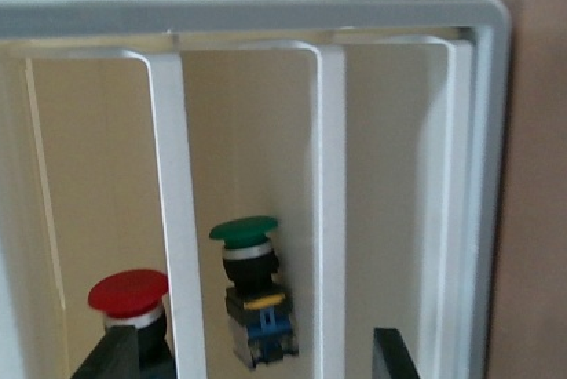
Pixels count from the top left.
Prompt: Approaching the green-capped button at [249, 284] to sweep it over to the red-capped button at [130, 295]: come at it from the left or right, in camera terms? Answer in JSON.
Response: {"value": "right"}

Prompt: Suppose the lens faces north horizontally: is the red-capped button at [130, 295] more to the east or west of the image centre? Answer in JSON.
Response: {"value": "west"}

